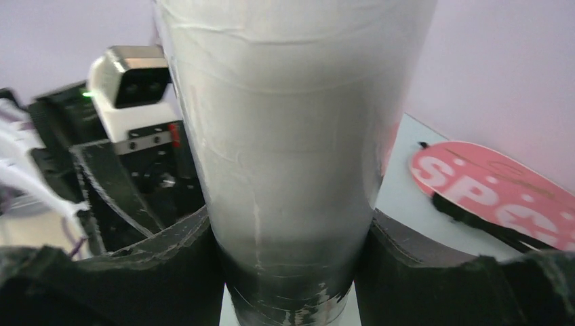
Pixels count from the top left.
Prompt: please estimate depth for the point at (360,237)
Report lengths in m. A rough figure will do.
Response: Around 0.09 m.

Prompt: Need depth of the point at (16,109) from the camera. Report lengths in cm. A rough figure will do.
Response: Roughly 40 cm from the viewpoint.

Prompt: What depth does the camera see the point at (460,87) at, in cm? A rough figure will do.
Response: Approximately 73 cm.

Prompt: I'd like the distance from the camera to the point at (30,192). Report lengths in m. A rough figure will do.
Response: Somewhere near 0.41 m.

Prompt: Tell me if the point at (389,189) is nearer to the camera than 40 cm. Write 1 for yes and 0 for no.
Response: 0

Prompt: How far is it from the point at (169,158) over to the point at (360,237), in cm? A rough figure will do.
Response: My estimate is 20 cm.

